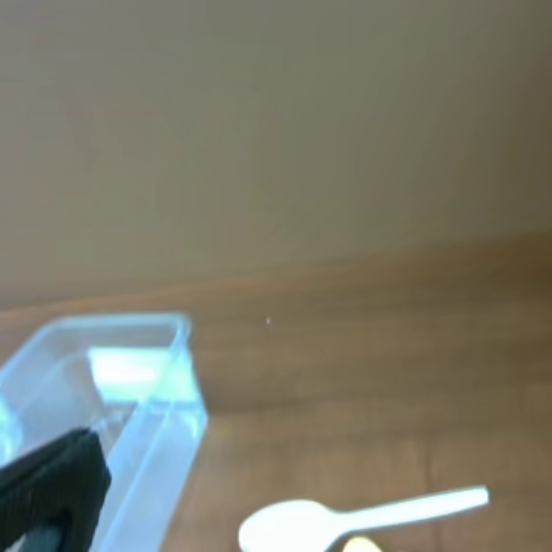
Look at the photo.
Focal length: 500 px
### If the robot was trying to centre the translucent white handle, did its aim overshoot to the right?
no

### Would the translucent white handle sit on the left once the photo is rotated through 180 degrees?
yes

